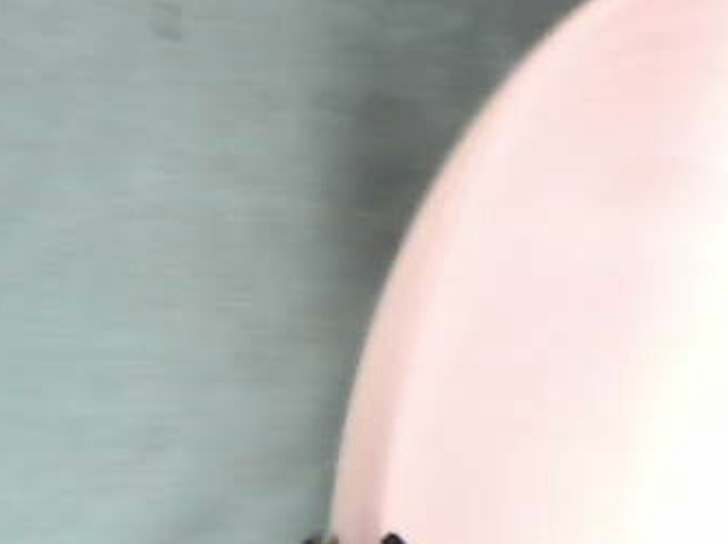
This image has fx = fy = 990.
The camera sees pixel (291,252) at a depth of 38 centimeters.
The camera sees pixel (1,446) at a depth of 37 centimeters.
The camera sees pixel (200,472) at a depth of 36 centimeters.
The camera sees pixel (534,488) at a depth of 15 centimeters.
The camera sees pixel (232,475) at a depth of 36 centimeters.
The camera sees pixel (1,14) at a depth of 40 centimeters.
